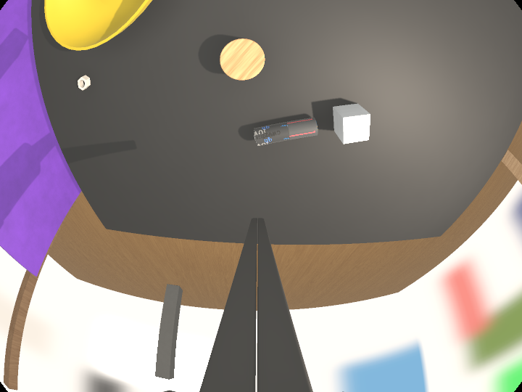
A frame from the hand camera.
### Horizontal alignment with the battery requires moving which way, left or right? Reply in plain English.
Easy: right.

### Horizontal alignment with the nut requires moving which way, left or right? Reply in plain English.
Easy: left.

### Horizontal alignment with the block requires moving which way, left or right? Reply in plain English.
Easy: right.

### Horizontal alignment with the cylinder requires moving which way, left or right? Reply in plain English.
Easy: left.

